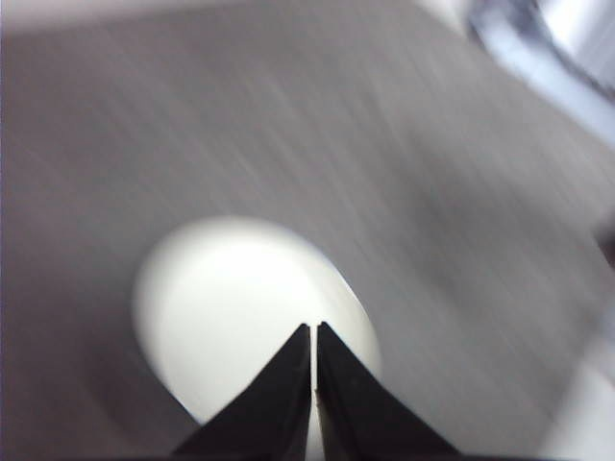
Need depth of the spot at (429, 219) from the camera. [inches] 22.7
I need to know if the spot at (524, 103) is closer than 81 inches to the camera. Yep.
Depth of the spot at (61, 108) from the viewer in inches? 20.2
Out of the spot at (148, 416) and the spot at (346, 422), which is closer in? spot at (346, 422)
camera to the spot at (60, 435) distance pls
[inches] 12.6
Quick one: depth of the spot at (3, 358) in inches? 13.3
